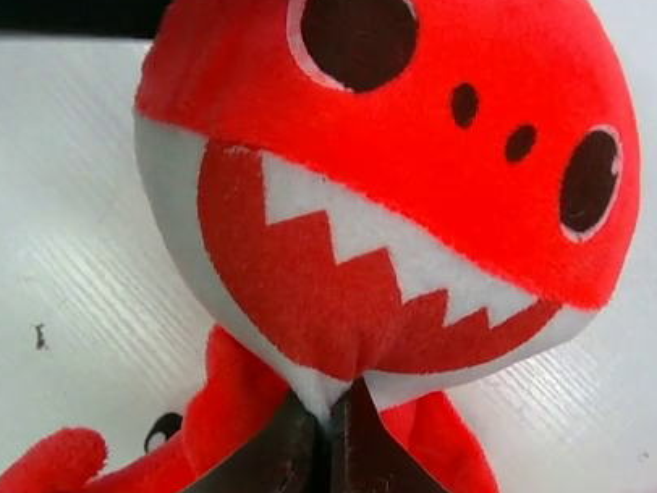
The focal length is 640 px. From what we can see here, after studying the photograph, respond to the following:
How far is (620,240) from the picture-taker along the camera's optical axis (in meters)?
0.13

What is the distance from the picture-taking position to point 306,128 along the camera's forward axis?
0.11 metres

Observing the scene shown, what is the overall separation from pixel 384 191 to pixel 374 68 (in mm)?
20

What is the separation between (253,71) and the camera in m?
0.11

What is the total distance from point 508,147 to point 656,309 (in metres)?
0.21

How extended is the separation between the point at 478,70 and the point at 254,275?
0.05 metres

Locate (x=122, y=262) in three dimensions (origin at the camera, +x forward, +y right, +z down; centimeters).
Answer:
(30.2, -9.6, 0.8)

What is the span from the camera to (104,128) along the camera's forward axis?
307 mm

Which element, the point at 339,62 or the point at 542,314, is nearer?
the point at 339,62

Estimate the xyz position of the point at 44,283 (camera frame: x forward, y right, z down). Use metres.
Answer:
(0.304, -0.133, 0.018)

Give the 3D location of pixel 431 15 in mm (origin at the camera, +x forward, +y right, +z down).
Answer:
(112, 18, -39)

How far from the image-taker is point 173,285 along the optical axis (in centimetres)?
30.0

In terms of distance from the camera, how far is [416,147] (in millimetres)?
111

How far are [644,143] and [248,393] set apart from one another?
238mm

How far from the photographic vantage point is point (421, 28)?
111 millimetres

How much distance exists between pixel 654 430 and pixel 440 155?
0.24 meters

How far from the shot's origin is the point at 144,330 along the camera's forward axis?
30.0cm

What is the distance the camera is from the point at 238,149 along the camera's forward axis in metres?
0.11

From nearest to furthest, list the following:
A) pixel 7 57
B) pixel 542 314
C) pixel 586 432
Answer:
pixel 542 314 < pixel 586 432 < pixel 7 57

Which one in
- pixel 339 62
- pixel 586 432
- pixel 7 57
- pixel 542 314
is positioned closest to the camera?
pixel 339 62

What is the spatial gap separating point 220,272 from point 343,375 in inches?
1.16

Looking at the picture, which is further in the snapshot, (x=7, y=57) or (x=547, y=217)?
(x=7, y=57)

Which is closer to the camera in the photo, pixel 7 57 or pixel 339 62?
pixel 339 62
